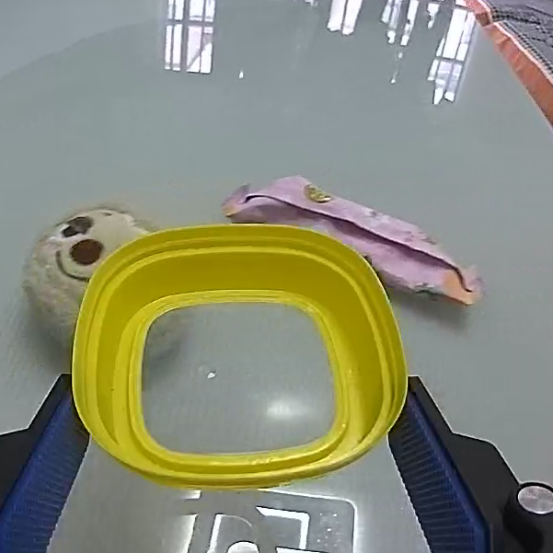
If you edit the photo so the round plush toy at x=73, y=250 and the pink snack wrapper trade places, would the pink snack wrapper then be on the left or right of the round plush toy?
left
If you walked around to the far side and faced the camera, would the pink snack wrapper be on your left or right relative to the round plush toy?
left
